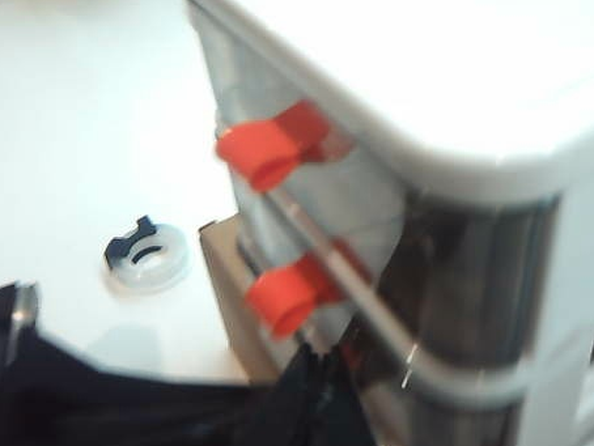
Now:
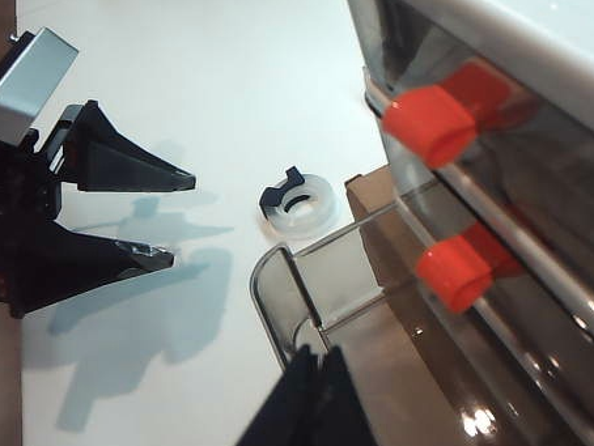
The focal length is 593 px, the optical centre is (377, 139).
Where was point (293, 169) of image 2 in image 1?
[145, 218]
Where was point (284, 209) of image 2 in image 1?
[132, 261]
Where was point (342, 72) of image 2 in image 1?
[203, 122]
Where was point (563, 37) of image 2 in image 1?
[362, 81]
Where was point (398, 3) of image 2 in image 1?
[239, 48]
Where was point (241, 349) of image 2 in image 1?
hidden
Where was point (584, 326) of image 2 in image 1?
[389, 337]
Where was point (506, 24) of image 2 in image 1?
[322, 69]
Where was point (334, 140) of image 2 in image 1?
[190, 189]
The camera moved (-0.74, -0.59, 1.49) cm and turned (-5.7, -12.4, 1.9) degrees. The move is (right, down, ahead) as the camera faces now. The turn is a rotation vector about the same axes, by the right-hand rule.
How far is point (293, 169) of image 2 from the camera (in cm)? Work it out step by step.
Same point in image 1: (145, 218)
Lens distortion: small
Corrected for the turn = (145, 218) rotated by (5.7, 12.4, -1.9) degrees = (286, 161)
Disparity in y = 161 - 169 = -8 px, too small to triangulate
Depth ~ 43.7 cm
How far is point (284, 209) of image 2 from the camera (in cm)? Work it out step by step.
Same point in image 1: (132, 261)
Lens distortion: small
Corrected for the turn = (132, 261) rotated by (5.7, 12.4, -1.9) degrees = (277, 200)
Disparity in y = 200 - 209 = -9 px, too small to triangulate
Depth ~ 41.6 cm
